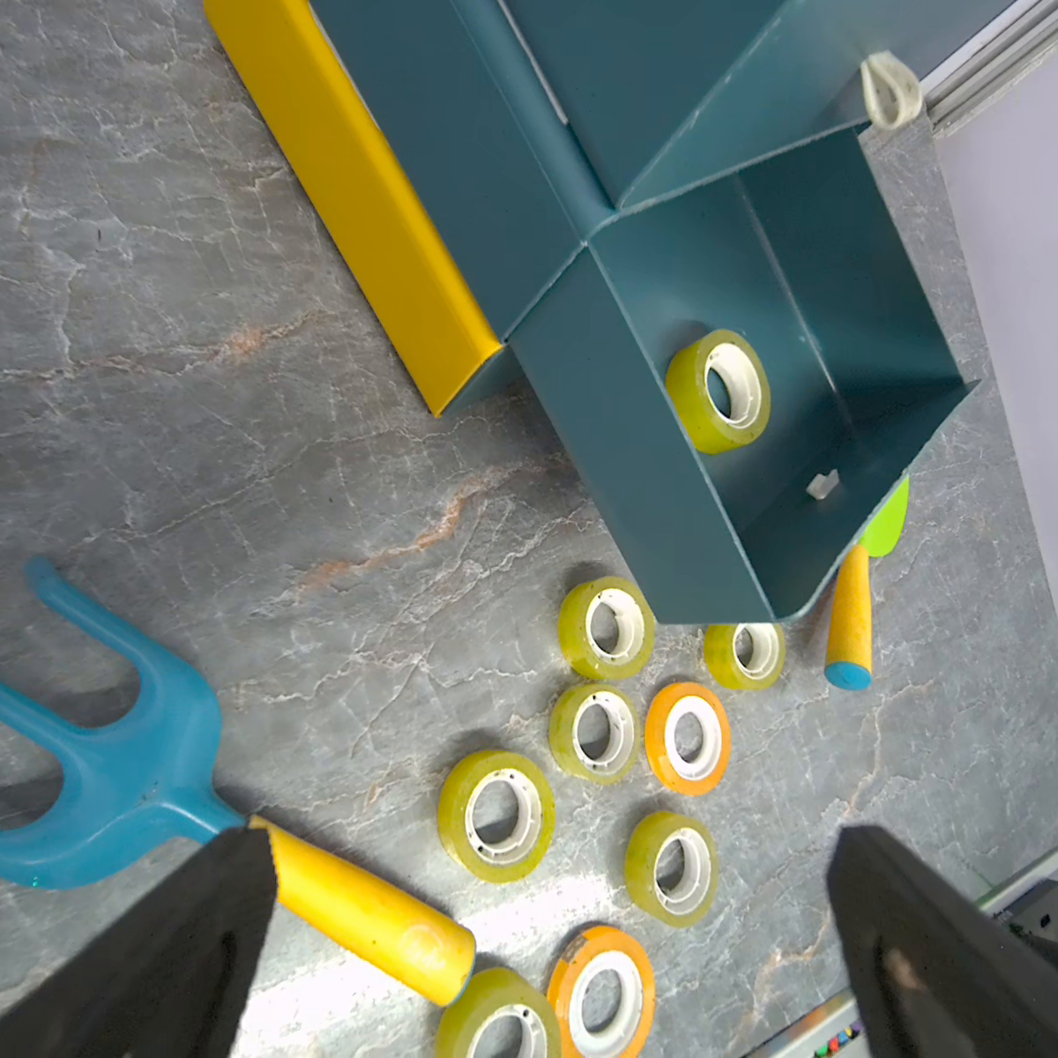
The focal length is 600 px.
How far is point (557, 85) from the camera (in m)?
0.15
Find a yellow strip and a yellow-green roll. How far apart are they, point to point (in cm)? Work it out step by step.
Yellow strip: pixel (307, 97), depth ≈ 23.8 cm
Yellow-green roll: pixel (724, 354), depth ≈ 26.1 cm
Offset across the image ≈ 19.7 cm
Depth offset = 26.1 − 23.8 = 2.3 cm
Distance = √(offset across the image² + depth offset²) = √(19.7² + 2.3²) = 19.8 cm
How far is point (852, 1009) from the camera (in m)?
0.35
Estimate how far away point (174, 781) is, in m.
0.20
